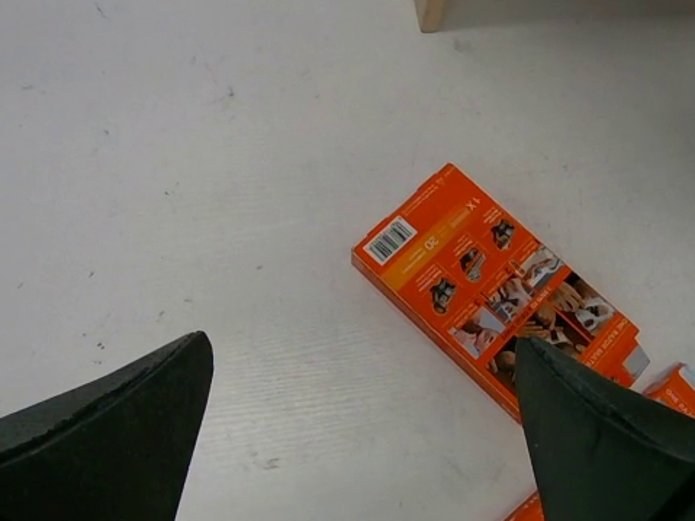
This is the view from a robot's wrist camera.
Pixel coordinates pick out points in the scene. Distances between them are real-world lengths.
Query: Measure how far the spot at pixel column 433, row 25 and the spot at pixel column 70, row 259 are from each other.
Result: about 13.0 in
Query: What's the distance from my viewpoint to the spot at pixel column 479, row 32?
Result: about 18.8 in
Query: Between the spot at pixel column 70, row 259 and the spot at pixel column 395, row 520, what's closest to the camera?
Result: the spot at pixel column 395, row 520
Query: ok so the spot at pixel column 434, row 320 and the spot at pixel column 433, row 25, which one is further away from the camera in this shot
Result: the spot at pixel column 433, row 25
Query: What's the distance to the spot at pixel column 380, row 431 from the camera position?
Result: about 14.2 in
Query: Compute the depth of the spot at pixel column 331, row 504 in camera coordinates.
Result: about 13.6 in
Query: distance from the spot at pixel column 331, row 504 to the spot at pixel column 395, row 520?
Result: about 1.6 in
